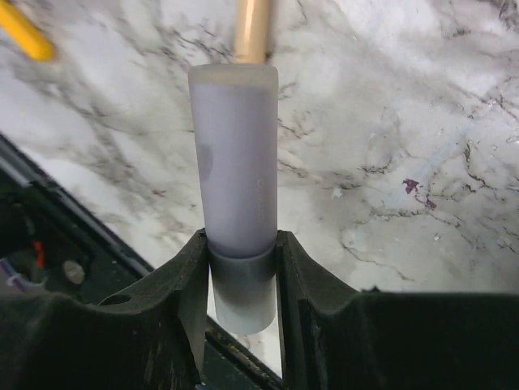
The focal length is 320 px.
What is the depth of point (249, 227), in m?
0.13
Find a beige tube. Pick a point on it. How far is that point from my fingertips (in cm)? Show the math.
Where the fingertips would meet: at (249, 239), depth ≈ 14.9 cm
Beige tube: at (251, 36), depth ≈ 19.0 cm
Ahead = object depth − fingertip depth = 19.0 − 14.9 = 4.1 cm
Right of the fingertips ≈ 0.0 cm
Down from the fingertips ≈ -11.6 cm
Total distance = √(ahead² + right² + down²) = √(4.1² + 0.0² + (-11.6)²) = 12.3 cm
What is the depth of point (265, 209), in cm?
12.7
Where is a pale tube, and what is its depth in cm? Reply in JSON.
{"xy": [233, 97], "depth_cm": 10.6}
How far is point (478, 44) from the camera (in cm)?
16.3
